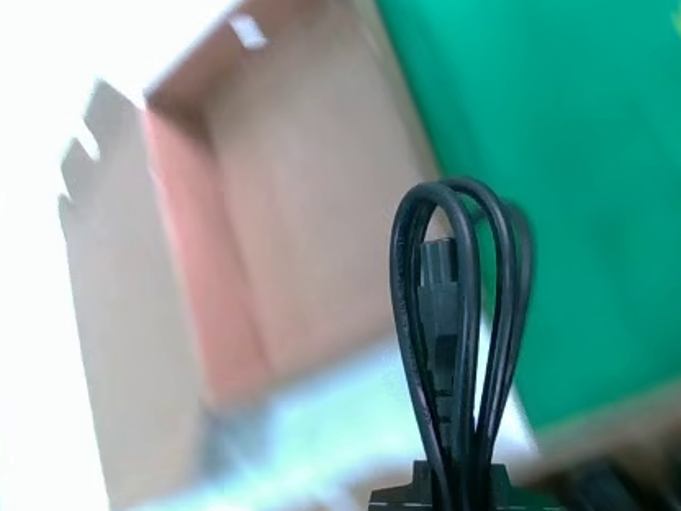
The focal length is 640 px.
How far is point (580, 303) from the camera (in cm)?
33.6
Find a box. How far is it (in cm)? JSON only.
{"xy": [228, 217], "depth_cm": 47.8}
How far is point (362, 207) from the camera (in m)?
0.41
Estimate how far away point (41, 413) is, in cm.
62.4
